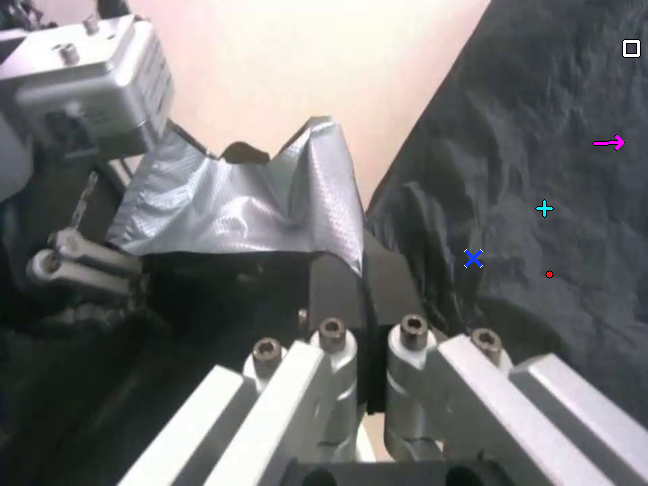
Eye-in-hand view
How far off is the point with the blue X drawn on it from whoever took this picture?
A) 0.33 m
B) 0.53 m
A
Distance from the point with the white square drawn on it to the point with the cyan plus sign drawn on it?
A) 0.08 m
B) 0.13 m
B
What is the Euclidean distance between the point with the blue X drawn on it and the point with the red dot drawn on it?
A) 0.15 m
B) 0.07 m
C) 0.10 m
B
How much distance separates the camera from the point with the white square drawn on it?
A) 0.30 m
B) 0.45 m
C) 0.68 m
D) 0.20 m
A
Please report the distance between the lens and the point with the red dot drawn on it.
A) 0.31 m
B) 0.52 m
A
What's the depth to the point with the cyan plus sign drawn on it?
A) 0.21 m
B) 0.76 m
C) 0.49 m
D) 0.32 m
D
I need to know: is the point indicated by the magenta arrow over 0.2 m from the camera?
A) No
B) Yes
B
